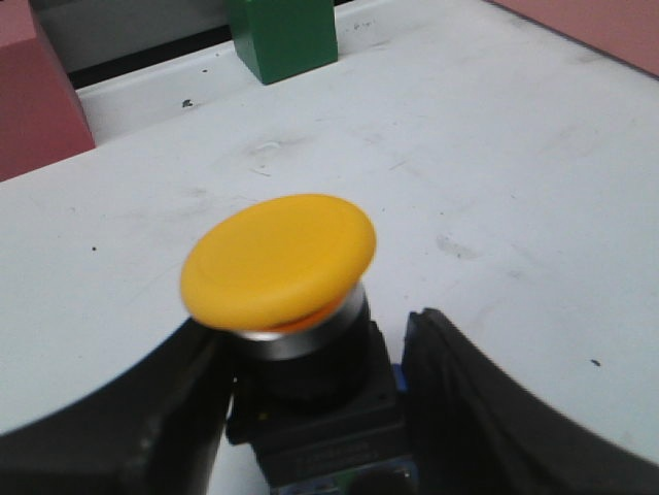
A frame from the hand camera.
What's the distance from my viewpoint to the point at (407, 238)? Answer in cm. About 20 centimeters.
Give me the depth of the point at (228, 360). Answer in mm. Approximately 109 millimeters.
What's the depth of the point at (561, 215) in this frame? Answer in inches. It's 8 inches away.
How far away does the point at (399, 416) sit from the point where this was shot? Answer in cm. About 11 centimeters.
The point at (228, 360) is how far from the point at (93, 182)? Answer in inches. Roughly 7 inches.
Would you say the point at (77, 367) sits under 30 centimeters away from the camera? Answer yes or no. Yes
